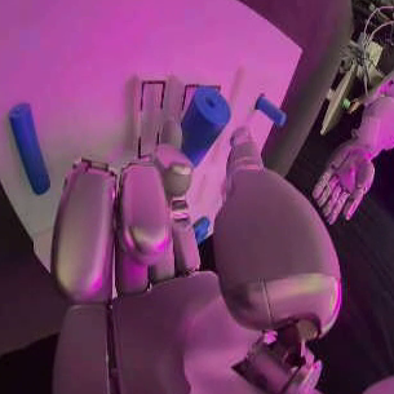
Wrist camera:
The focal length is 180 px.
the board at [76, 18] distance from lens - 5.7 cm
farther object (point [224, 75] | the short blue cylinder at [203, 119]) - point [224, 75]
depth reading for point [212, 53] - 12.2 cm
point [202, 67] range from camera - 12.5 cm
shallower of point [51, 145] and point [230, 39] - point [51, 145]
